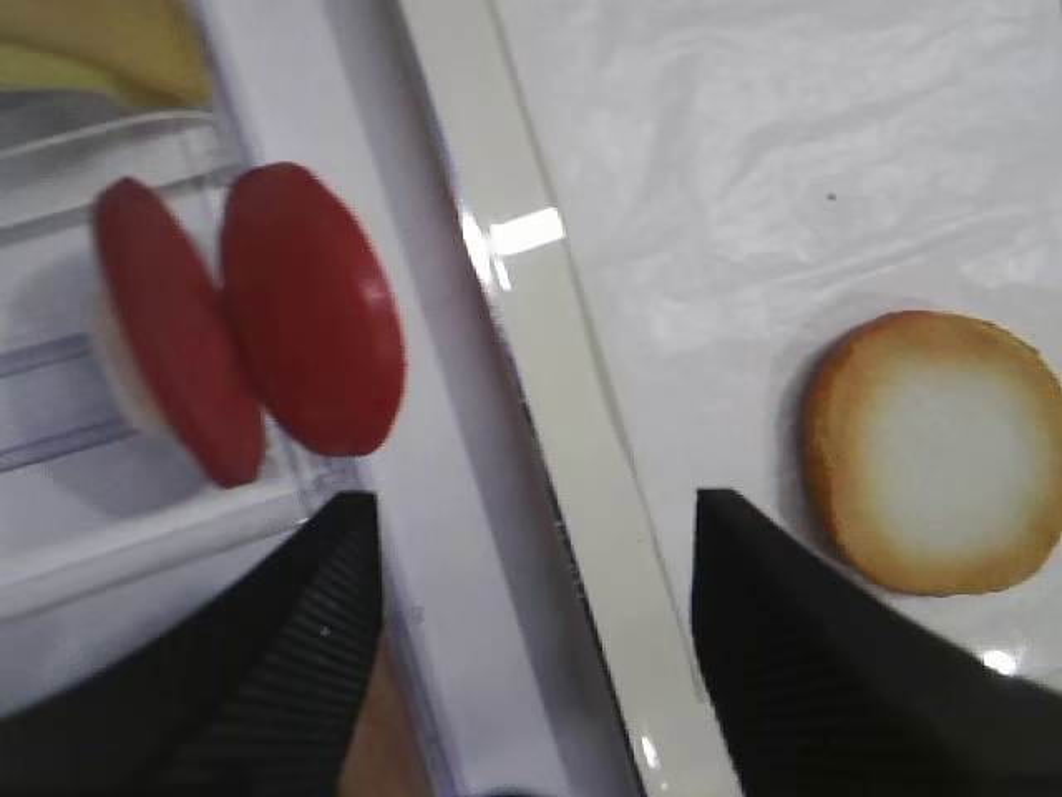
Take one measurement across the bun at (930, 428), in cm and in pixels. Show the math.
True size ~ 9.3 cm
Endpoints: (930, 312), (930, 593)
Apparent size = 593 - 312 = 281 px
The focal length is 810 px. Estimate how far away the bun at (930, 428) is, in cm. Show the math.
Depth = focal length * true size / apparent size = 810 * 9.3 / 281 = 26.8 cm
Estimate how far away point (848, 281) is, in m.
0.28
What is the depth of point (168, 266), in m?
0.21
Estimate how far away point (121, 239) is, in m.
0.19
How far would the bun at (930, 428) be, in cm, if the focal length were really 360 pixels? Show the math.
Depth = focal length * true size / apparent size = 360 * 9.3 / 281 = 11.9 cm
